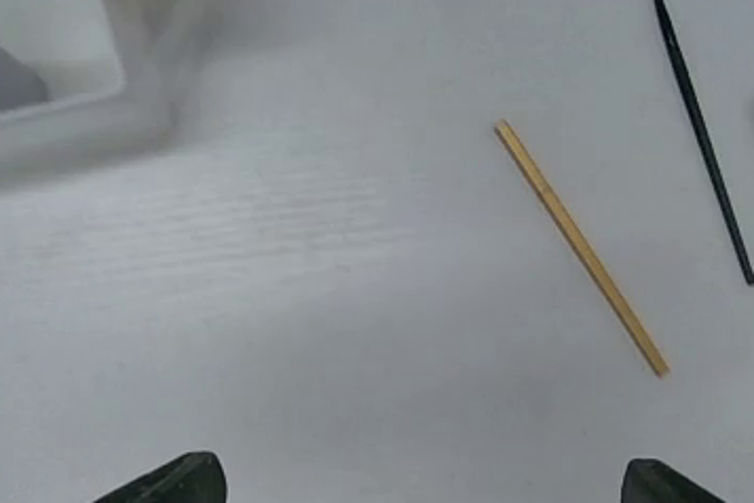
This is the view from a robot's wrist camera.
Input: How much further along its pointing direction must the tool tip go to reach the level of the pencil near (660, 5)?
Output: 12.5 inches.
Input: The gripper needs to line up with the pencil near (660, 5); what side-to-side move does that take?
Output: 4.2 inches right.
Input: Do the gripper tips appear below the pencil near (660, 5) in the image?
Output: Yes.
